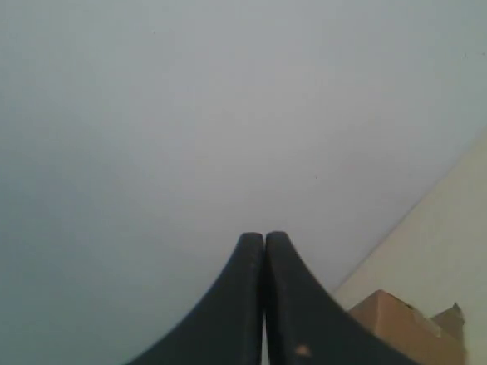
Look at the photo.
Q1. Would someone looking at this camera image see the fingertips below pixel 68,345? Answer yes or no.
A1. No.

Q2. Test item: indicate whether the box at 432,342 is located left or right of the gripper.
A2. Right, judging by the image.

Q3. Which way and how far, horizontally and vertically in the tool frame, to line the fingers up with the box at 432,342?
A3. The gripper should go 16.2 centimeters right and 23.2 centimeters down.

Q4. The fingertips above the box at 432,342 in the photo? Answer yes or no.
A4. Yes.

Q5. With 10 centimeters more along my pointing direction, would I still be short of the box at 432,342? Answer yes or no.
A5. Yes.

